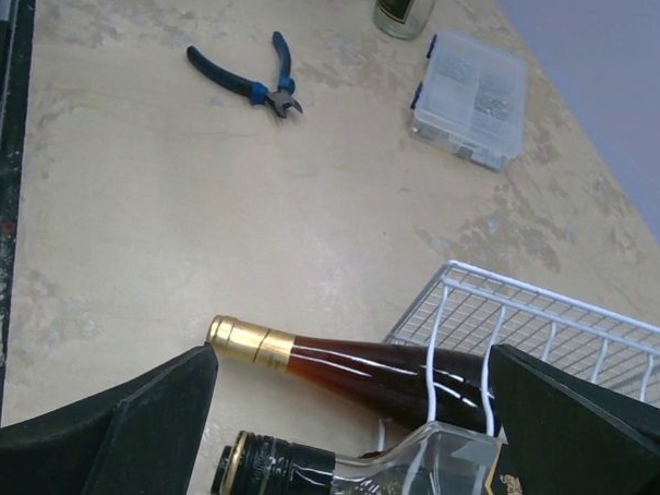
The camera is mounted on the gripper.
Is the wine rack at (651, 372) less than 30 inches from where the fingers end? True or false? true
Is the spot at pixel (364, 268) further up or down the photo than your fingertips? up
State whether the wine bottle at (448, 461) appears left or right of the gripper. right
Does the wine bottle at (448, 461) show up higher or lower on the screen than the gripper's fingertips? lower
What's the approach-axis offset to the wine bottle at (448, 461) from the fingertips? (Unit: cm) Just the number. 0.8
